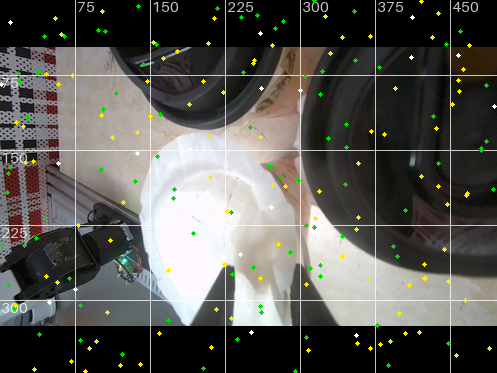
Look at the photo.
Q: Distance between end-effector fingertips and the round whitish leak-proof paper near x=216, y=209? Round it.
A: approximately 4 cm
